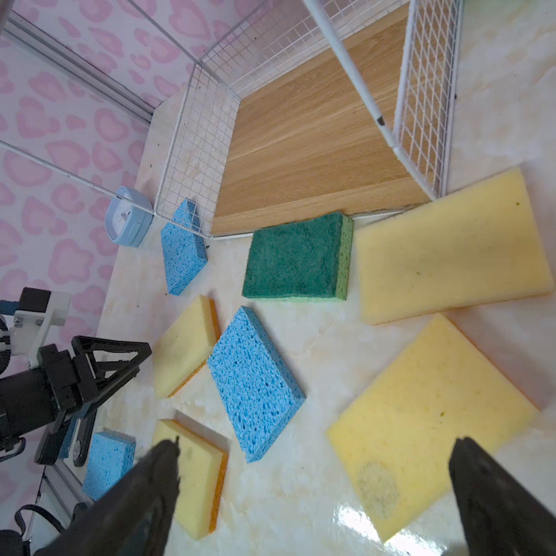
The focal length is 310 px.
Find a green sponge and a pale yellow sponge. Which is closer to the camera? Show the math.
Green sponge: pixel (298, 255), depth ≈ 28.7 cm
Pale yellow sponge: pixel (440, 396), depth ≈ 18.4 cm
Compare the depths: 18.4 < 28.7
Closer: pale yellow sponge
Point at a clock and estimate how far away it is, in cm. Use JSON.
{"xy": [128, 221], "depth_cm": 54.6}
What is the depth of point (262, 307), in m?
0.331
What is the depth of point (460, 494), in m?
0.089
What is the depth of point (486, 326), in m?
0.196
